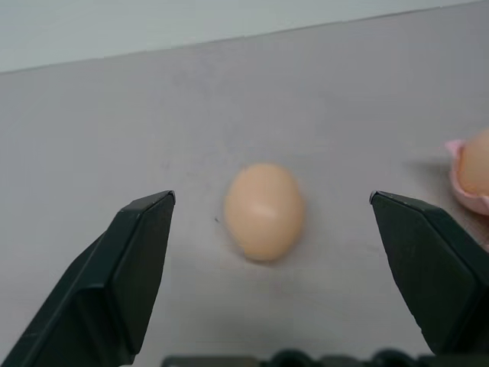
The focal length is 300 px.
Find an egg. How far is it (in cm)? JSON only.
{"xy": [263, 202], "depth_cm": 13.5}
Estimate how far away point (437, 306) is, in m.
0.07
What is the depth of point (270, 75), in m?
0.24
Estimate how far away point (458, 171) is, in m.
0.16
